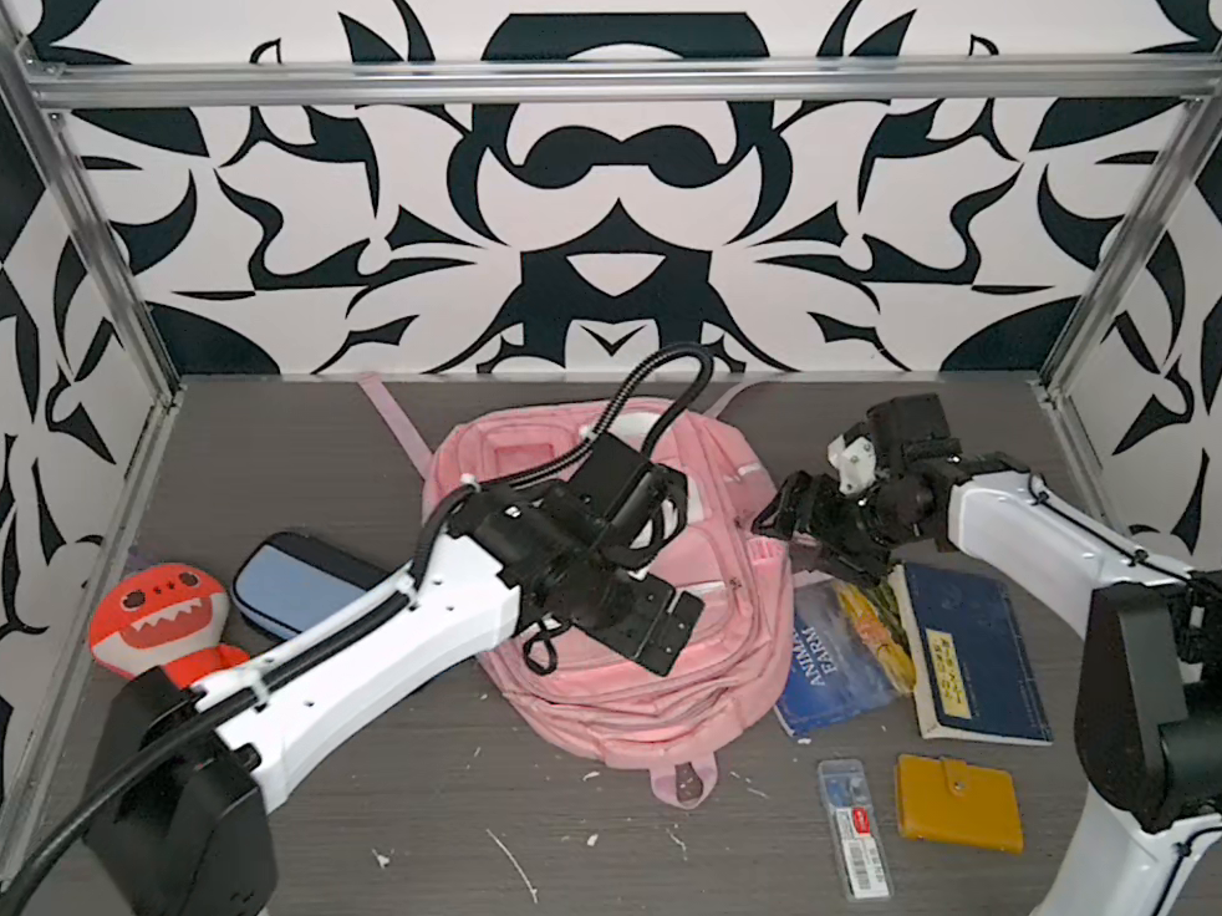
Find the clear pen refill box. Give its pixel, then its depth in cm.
(853, 823), 85.5 cm
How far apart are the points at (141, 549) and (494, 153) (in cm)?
60.8
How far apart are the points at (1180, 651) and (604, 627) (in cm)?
37.7
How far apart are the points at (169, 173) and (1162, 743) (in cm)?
105.6
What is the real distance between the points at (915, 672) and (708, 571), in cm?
22.7
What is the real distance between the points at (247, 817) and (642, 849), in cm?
51.1
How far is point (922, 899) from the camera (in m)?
0.826
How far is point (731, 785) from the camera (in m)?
0.894
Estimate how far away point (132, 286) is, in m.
1.160
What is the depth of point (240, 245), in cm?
113.9
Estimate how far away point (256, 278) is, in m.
1.170
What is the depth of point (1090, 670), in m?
0.541
